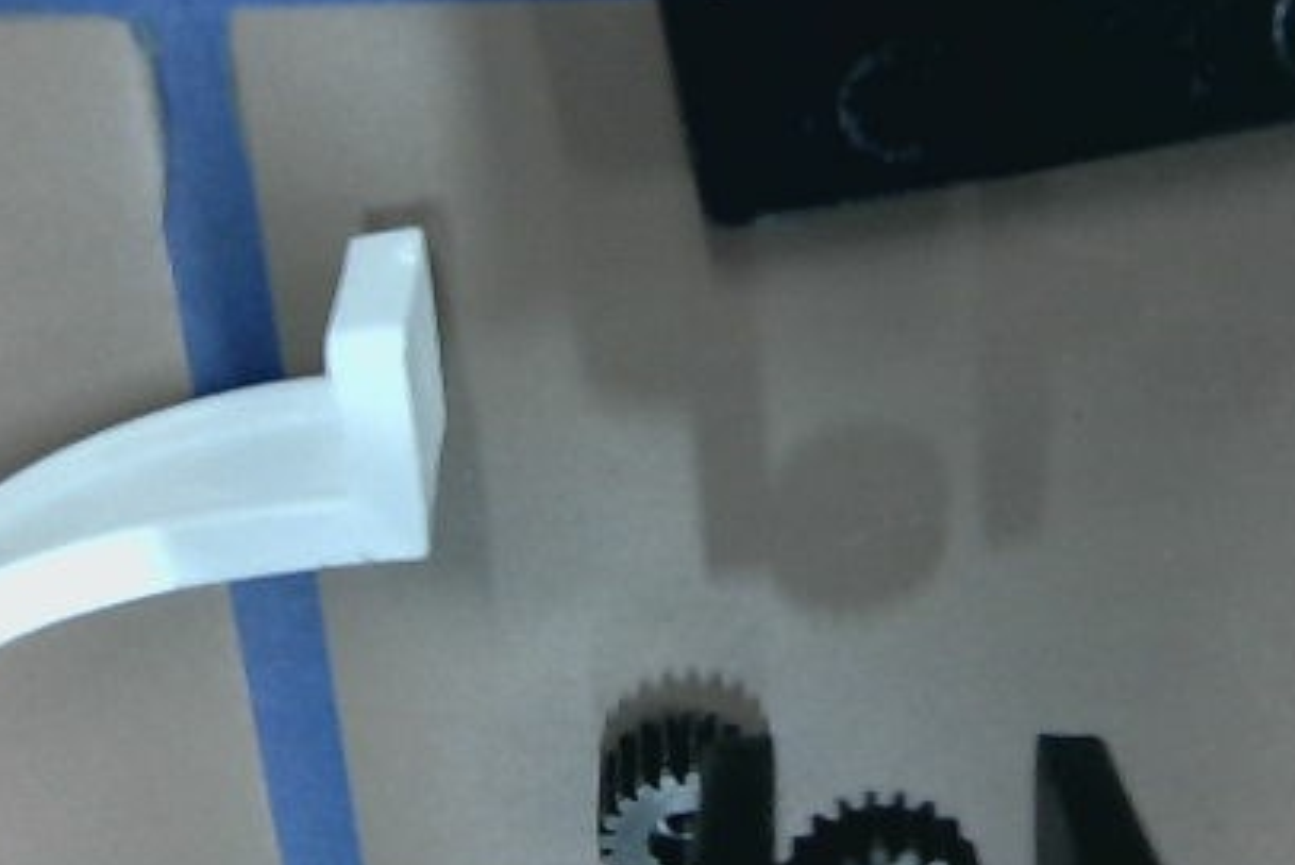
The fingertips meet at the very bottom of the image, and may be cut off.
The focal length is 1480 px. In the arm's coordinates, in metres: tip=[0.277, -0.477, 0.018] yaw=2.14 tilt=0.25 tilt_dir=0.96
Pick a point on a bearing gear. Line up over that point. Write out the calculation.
Bearing gear: at (649, 783)
Going straight down, the gripper lands at: (904, 827)
Gap right in the picture ~ -0.028 m
Gap up in the picture ~ -0.006 m (measured parallel to the ground, though from here the point appears above the landing spot)
Picture right, in the arm's axes = (cos(yaw), sin(yaw)) = (cos(2.14), sin(2.14)) = (-0.539, 0.842)
Picture up, in the arm's axes = (-sin(yaw), cos(yaw)) = (-0.842, -0.539)
Move = gap right * picture right + gap up * picture up = -0.028 * (-0.539, 0.842) + (-0.006) * (-0.842, -0.539) = (0.020, -0.020) m
Target = tip + move = (0.277, -0.477) + (0.020, -0.020) = (0.297, -0.497) m
Distance to move = sqrt(0.020**2 + (-0.020)**2) = 0.028 m
Lined up before the move (within 0.02 m)? 0.028 >= 0.02, so no
